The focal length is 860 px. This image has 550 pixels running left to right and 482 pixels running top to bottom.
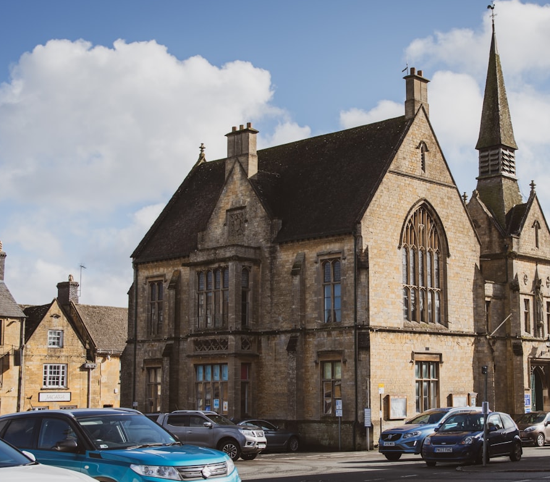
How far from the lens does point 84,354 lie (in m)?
58.9

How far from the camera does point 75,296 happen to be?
207 ft

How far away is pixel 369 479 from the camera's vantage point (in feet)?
64.7

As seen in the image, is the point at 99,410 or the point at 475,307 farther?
the point at 475,307

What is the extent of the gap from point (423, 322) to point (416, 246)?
3.37m

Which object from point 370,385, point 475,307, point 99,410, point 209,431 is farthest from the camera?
point 475,307

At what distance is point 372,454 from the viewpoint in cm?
3147

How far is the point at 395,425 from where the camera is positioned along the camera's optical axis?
35042 millimetres

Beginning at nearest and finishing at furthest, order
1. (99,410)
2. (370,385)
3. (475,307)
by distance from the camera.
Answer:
(99,410)
(370,385)
(475,307)

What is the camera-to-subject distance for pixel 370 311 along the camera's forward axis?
3491cm

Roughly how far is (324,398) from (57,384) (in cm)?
2698

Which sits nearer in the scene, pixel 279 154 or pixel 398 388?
pixel 398 388

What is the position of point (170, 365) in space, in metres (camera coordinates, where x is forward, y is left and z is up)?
(42.03, 5.09, -6.08)

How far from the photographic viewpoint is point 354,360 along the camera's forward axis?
34644 millimetres

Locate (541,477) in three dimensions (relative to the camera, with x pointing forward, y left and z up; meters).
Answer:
(18.84, -5.83, -5.18)

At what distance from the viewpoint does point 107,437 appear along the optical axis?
489 inches

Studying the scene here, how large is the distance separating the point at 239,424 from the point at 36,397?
28818mm

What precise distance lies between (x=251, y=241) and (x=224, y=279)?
2.21 m

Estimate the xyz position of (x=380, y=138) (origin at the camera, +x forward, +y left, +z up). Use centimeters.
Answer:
(3887, -475, 461)

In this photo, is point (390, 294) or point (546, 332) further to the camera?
point (546, 332)

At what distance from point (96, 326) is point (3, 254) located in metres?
9.16

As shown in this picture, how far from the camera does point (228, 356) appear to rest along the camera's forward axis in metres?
37.7

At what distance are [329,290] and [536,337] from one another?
14.0 m
